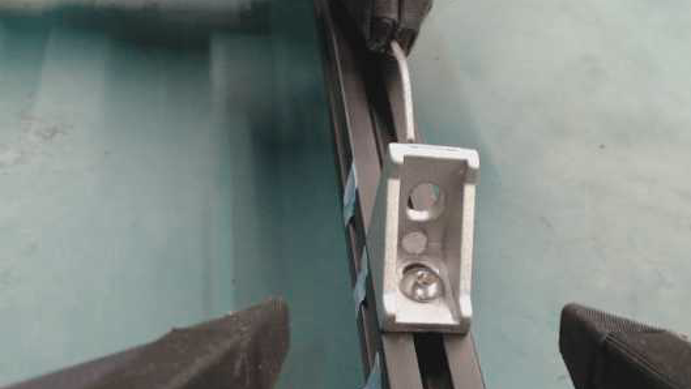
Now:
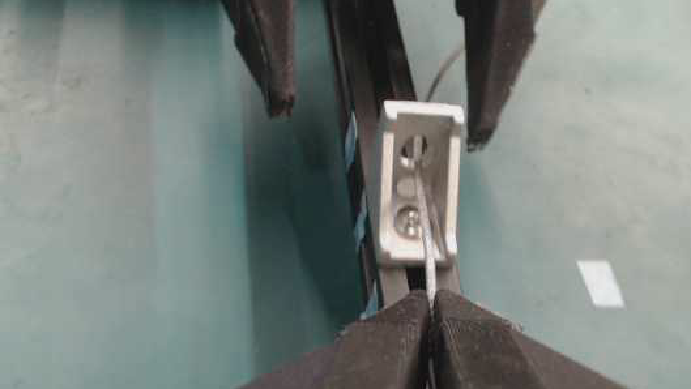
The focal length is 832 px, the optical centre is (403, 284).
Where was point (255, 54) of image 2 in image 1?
moved
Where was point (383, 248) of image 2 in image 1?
[387, 310]
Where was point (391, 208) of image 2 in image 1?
[396, 264]
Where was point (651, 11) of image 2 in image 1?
[664, 66]
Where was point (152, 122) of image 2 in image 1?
[132, 174]
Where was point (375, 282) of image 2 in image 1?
[378, 350]
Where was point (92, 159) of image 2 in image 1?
[63, 214]
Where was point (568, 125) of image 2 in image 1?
[584, 182]
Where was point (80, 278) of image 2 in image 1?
[41, 346]
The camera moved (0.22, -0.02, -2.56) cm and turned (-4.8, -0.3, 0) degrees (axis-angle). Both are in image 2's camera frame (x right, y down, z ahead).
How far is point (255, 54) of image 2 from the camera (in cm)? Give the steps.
In image 1: it moved, so can't triangulate
Depth ≈ 19.2 cm
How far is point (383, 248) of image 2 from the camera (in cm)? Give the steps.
In image 1: (387, 310)
Lens distortion: small
Corrected for the turn = (387, 310) rotated by (4.8, 0.3, 0) degrees = (391, 240)
Parallax in x = 391 - 383 = 8 px, too small to triangulate
Depth ≈ 19.2 cm
